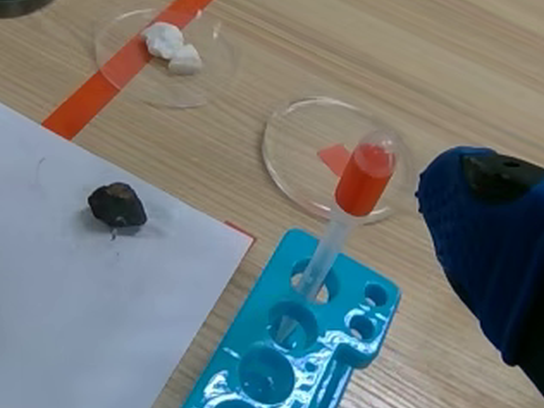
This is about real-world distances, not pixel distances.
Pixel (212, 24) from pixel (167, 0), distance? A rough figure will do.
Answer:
37 mm
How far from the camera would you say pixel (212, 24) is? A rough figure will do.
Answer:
448 mm
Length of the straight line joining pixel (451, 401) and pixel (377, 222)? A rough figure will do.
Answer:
101 mm
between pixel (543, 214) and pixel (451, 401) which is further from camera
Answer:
Pixel (451, 401)
